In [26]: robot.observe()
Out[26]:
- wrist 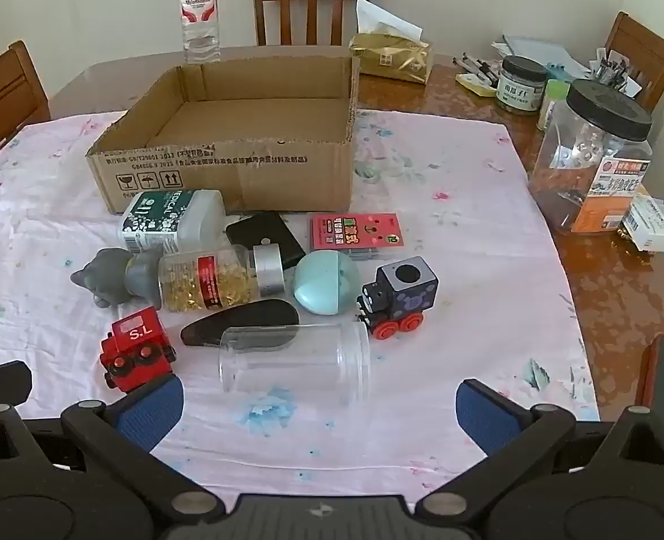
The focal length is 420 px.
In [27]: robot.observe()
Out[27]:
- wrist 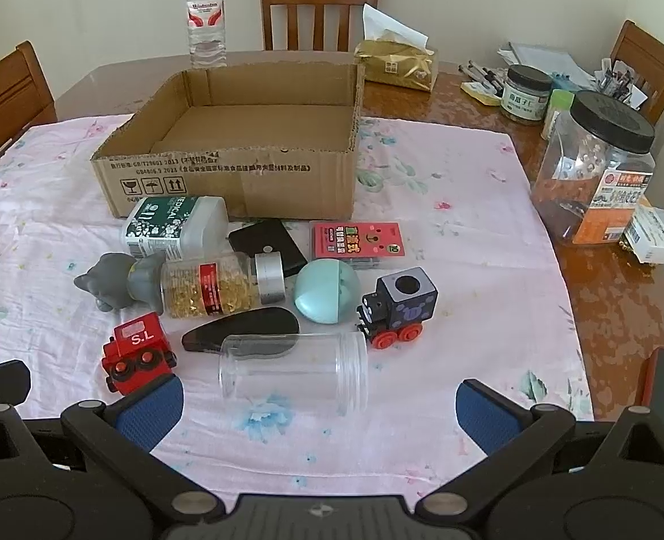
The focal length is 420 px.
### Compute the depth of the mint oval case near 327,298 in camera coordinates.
approximately 31.2 cm

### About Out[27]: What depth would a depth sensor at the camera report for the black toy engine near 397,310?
approximately 27.9 cm

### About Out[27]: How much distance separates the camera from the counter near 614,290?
approximately 35.2 cm

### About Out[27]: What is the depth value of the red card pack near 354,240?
approximately 37.0 cm

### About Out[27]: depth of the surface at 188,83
approximately 52.7 cm

